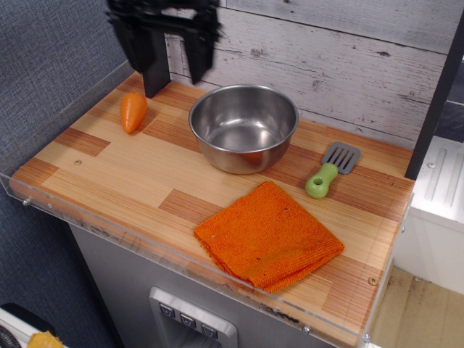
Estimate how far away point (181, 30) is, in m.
0.333
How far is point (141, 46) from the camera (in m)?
0.370
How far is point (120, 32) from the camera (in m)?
0.351
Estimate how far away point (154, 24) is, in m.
0.341
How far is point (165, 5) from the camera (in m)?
0.316
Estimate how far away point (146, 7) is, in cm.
32.1
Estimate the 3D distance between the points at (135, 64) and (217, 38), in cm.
8.6
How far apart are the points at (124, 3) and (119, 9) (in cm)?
0.6
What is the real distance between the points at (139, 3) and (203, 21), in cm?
4.9
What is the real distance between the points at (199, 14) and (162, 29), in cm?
3.5
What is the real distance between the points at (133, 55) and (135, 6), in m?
0.039
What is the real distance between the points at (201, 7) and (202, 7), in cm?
0.1
